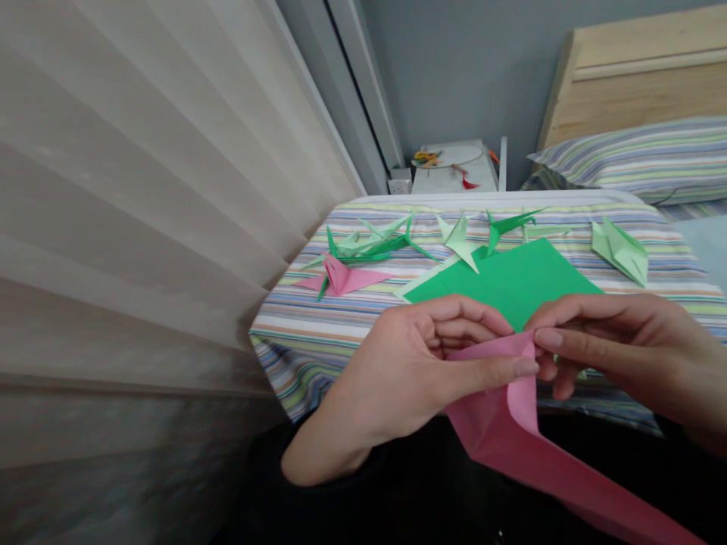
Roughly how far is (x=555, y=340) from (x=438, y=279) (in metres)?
0.171

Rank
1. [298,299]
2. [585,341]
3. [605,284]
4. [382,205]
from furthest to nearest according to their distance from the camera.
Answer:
[382,205] → [298,299] → [605,284] → [585,341]

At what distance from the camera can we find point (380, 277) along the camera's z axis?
0.303 metres

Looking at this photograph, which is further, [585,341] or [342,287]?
[342,287]

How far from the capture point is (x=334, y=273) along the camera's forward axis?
11.72 inches

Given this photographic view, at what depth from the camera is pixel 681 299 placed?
158 millimetres

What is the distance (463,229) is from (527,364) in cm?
21.7

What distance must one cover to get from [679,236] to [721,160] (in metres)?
0.528

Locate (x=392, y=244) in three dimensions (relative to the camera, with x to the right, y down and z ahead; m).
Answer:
(0.040, -0.049, 0.317)

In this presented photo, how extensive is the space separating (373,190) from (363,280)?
550 millimetres

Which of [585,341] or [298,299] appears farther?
[298,299]

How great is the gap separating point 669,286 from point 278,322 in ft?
1.397

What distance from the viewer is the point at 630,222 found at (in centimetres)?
23.6

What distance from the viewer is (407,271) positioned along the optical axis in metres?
0.295

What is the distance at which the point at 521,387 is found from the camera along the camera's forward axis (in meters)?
0.115

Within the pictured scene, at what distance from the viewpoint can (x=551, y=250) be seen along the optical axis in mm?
237

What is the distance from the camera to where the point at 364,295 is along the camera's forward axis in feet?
0.948

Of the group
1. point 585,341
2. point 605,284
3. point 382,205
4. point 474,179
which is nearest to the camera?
point 585,341

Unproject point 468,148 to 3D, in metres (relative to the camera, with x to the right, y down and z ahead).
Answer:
(0.361, -0.579, 0.778)

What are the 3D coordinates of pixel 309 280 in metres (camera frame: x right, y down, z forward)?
(-0.065, 0.014, 0.342)

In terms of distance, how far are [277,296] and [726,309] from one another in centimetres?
47.5

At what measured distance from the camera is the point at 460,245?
0.929ft

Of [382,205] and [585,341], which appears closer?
[585,341]
